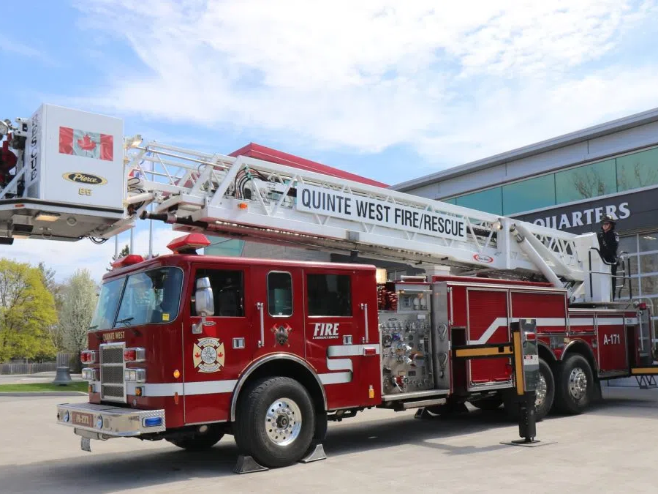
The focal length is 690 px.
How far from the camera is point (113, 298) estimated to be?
8505 millimetres

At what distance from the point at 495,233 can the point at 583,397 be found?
3310 mm

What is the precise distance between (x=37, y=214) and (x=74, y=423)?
2364mm

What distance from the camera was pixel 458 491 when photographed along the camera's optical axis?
6.46 metres

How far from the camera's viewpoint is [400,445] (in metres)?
9.44

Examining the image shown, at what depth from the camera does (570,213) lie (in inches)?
804

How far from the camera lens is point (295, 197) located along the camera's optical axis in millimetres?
9396

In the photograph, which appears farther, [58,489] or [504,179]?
[504,179]

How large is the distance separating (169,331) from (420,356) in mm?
3910

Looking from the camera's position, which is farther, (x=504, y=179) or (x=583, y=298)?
(x=504, y=179)

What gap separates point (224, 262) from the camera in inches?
311

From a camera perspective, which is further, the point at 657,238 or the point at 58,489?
the point at 657,238

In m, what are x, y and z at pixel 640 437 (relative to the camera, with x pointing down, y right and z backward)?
(2.59, 4.24, -9.22)

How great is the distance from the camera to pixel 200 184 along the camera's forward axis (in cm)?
870

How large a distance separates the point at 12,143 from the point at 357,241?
15.0 ft

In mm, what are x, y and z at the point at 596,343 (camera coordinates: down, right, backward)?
(1780, 4928, -12523)

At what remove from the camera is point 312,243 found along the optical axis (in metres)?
9.76

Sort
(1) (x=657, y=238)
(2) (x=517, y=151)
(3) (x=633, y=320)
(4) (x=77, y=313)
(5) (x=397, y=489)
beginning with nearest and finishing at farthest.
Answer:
(5) (x=397, y=489) < (3) (x=633, y=320) < (1) (x=657, y=238) < (2) (x=517, y=151) < (4) (x=77, y=313)

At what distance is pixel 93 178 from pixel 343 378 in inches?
148

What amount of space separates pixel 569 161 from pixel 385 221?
40.5 feet

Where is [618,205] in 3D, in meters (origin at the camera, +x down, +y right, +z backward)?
(-1.17, 8.11, -19.02)

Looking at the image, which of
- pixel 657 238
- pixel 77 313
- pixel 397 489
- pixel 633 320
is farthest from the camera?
pixel 77 313

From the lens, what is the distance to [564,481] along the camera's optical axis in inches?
262
